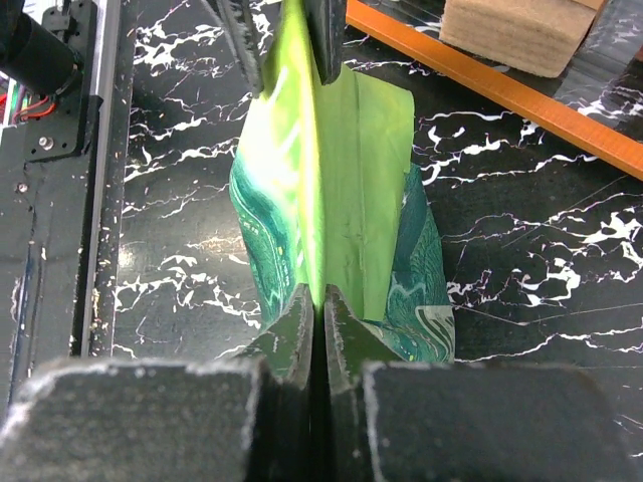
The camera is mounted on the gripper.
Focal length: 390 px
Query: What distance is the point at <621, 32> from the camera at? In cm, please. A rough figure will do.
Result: 31
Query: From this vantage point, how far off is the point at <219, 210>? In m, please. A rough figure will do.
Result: 0.36
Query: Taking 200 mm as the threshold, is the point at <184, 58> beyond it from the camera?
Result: Yes.
